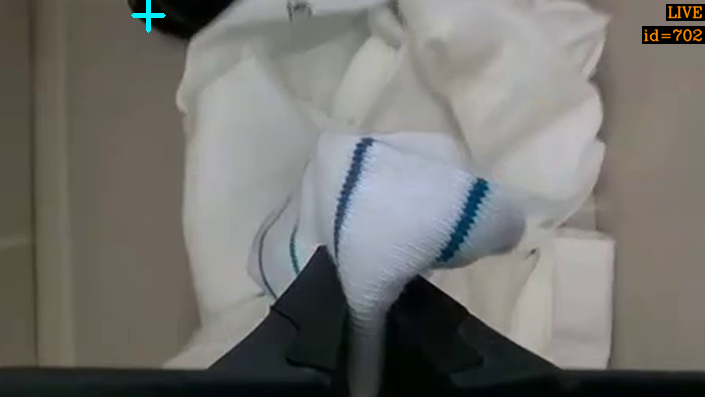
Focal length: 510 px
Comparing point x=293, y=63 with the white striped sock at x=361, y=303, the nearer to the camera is the white striped sock at x=361, y=303.
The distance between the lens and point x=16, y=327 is 0.222 meters.
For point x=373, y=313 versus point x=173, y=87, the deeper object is point x=173, y=87.
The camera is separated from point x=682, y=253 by 0.208 meters.
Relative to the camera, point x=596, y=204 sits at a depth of 0.257 meters.
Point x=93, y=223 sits 0.240 meters from the camera.
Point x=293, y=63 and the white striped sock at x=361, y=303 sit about 0.134 meters from each other.
